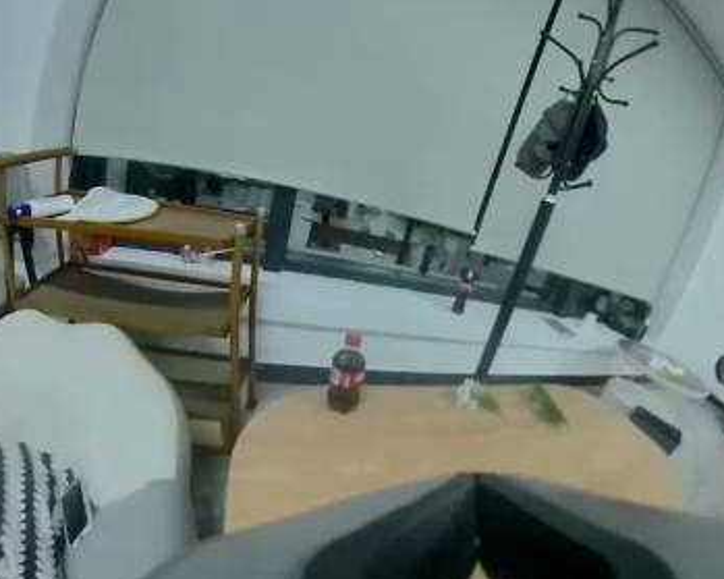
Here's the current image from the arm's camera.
- The tabletop located at (407, 438) or the point at (254, 482), which one's closer? Tell me briefly.
- The point at (254, 482) is closer.
- The point at (505, 395) is how far from the camera, in inches? Tell me briefly.
- About 27.3 in.
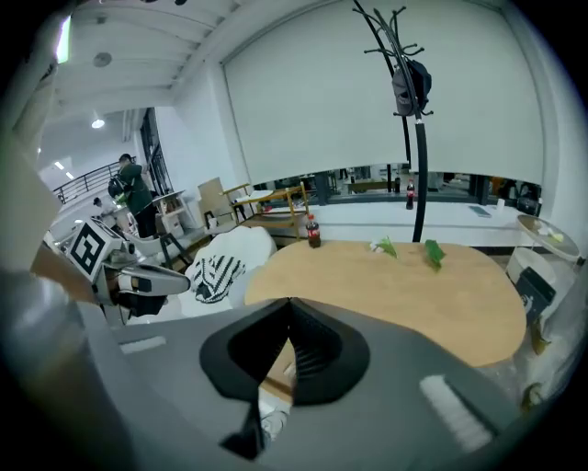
- The point at (184, 237) or the table located at (404, 286), which one's closer? Tell me briefly.
- The table located at (404, 286) is closer.
- The point at (163, 207) is how far from the camera, in inches? Tell me briefly.
- About 69.0 in.
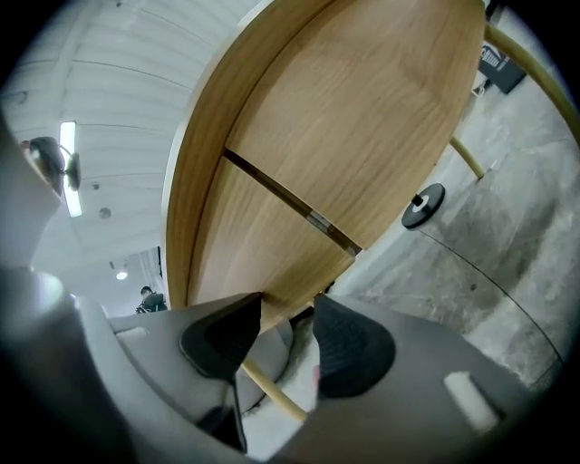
- The point at (372, 300) or the point at (405, 230), which one's closer? Tell me briefly.
- The point at (372, 300) is closer.
- The point at (381, 275) is how far from the camera, in inches? Tell me briefly.
- About 20.1 in.
